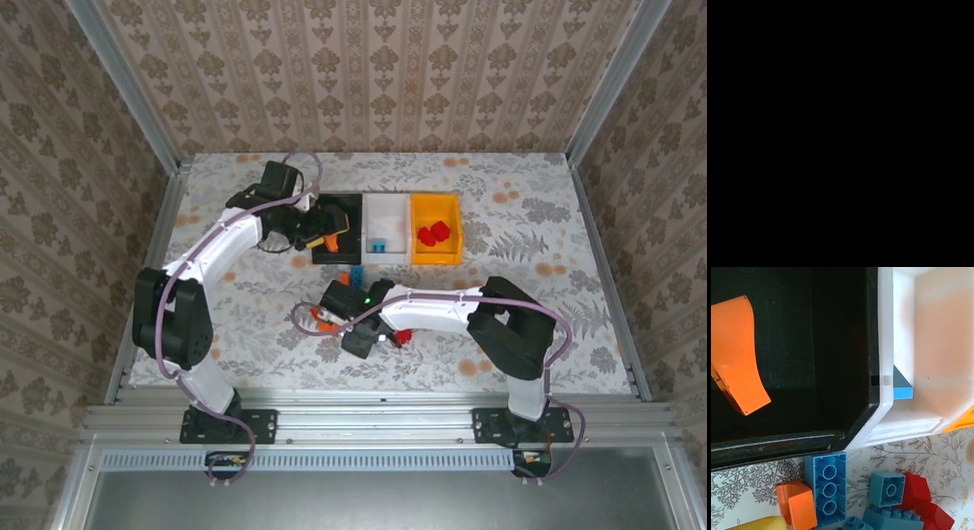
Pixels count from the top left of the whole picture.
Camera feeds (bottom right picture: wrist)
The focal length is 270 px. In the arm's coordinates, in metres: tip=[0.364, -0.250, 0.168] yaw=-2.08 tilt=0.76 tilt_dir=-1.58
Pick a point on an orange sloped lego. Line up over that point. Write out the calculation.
Orange sloped lego: at (727, 351)
Going straight down, the gripper lands at: (775, 466)
Offset right in the picture ≈ -0.025 m
Offset up in the picture ≈ 0.075 m
Picture right, in the arm's axes = (cos(yaw), sin(yaw)) = (cos(-2.08), sin(-2.08)) = (-0.487, -0.873)
Picture up, in the arm's axes = (-sin(yaw), cos(yaw)) = (0.873, -0.487)
Move = offset right * picture right + offset up * picture up = -0.025 * (-0.487, -0.873) + 0.075 * (0.873, -0.487) = (0.078, -0.015) m
Target = tip + move = (0.364, -0.250) + (0.078, -0.015) = (0.442, -0.265) m
Length of the move = sqrt(0.078^2 + (-0.015)^2) = 0.079 m
Lined up to begin with (within 0.02 m)? 0.079 >= 0.02, so no
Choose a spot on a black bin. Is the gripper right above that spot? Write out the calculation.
Black bin: at (795, 368)
Going straight down, the gripper lands at: (775, 466)
Offset right in the picture ≈ 0.029 m
Offset up in the picture ≈ 0.071 m
Picture right, in the arm's axes = (cos(yaw), sin(yaw)) = (cos(-2.08), sin(-2.08)) = (-0.487, -0.873)
Picture up, in the arm's axes = (-sin(yaw), cos(yaw)) = (0.873, -0.487)
Move = offset right * picture right + offset up * picture up = 0.029 * (-0.487, -0.873) + 0.071 * (0.873, -0.487) = (0.048, -0.060) m
Target = tip + move = (0.364, -0.250) + (0.048, -0.060) = (0.412, -0.310) m
Length of the move = sqrt(0.048^2 + (-0.060)^2) = 0.077 m
Lined up (within 0.02 m)? 0.077 >= 0.02, so no
